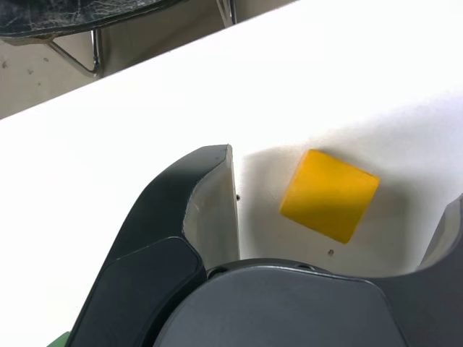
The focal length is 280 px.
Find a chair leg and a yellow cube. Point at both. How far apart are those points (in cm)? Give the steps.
Chair leg: at (95, 49), depth ~ 98.4 cm
Yellow cube: at (329, 196), depth ~ 16.2 cm
Difference across the image ~ 69.5 cm
Depth difference = 98.4 - 16.2 = 82.2 cm
Distance = sqrt(difference across the image**2 + depth difference**2) = sqrt(69.5**2 + 82.2**2) = 107.6 cm
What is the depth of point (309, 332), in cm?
5.1
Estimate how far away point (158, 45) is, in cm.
97.8
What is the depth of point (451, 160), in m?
0.173
